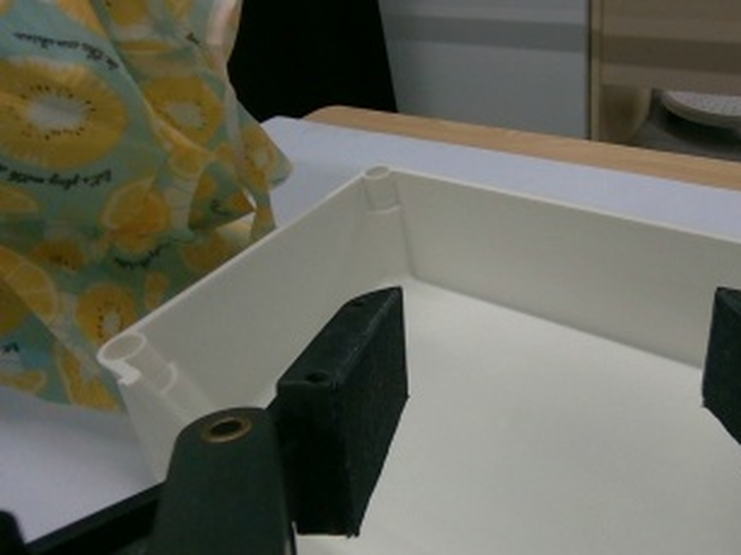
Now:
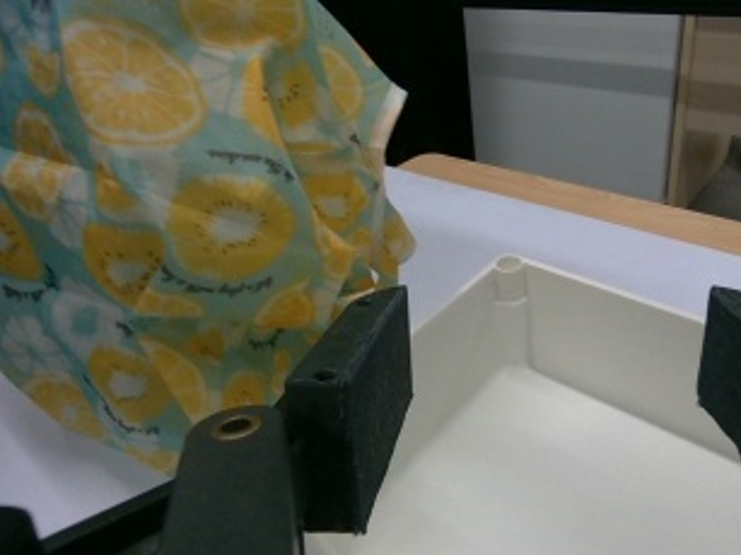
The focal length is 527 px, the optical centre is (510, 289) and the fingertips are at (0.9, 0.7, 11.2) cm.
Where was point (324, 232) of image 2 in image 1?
[163, 126]
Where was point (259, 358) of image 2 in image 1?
[127, 275]
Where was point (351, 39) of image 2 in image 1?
out of view
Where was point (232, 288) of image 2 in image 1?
[65, 179]
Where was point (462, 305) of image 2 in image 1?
[329, 213]
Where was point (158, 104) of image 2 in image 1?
out of view
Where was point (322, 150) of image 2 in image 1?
[158, 50]
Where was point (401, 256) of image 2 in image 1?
[272, 172]
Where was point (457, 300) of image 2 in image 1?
[322, 207]
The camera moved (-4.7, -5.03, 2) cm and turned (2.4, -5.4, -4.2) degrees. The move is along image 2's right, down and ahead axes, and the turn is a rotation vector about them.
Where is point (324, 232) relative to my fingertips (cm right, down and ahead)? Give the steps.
Match in image 1: (163, 126)
Lens distortion: small
With the camera's turn undone = (163, 126) rotated by (-2.4, 5.4, 4.2) degrees = (245, 136)
Shift in y = 136 − 232 = -96 px
Pixels from centre = 136 − 289 = -153 px
Depth = (focal length × move down − pixels from centre × move ahead) / shift = (527 × (-5.03) − (-153) × 2) / (-96) = (-2650.81 − (-306)) / (-96) = -2344.81 / (-96) = 24.4 cm
Right of the camera = (x − centre x) × depth / focal length = (324 − 510) × 24.4 / 527 = -8.6 cm
Down from the camera = (y − centre y) × depth / focal length = (232 − 289) × 24.4 / 527 = -2.6 cm
Offset = (right, down, depth) − fingertips = (-8.6, -2.6, 24.4) − (0.9, 0.7, 11.2) = (-9.5, -3.3, 13.2) cm
Between the fingers? no
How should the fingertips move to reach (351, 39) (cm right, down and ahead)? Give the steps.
Match in image 1: out of view, so can't triangulate
Depth ≈ 24.1 cm
Right of the camera = (x − centre x) × depth / focal length = (351 − 510) × 24.1 / 527 = -7.3 cm
Down from the camera = (y − centre y) × depth / focal length = (39 − 289) × 24.1 / 527 = -11.4 cm
Offset = (right, down, depth) − fingertips = (-7.3, -11.4, 24.1) − (0.9, 0.7, 11.2) = (-8.2, -12.1, 12.9) cm
Between the fingers? no
